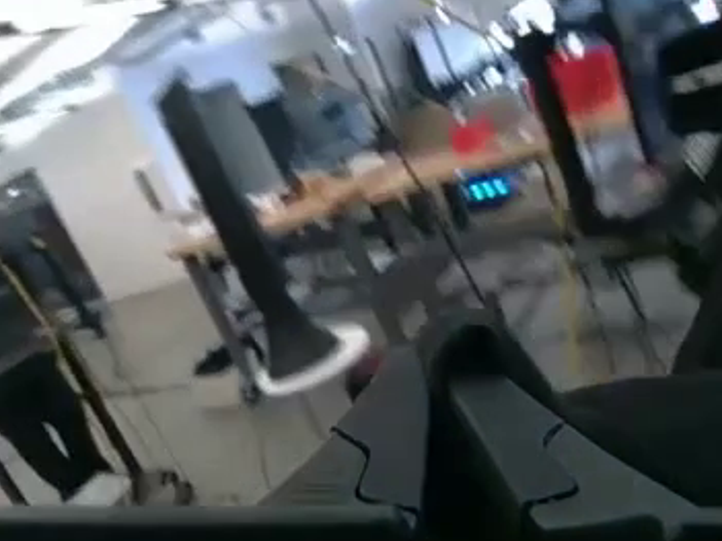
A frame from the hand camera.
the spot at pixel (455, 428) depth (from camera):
85 millimeters
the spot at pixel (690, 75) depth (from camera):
416 millimeters
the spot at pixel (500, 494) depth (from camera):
68 millimeters
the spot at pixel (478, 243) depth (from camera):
3617 millimeters
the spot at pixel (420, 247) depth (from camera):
3552 millimeters
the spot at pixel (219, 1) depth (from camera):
4454 millimeters
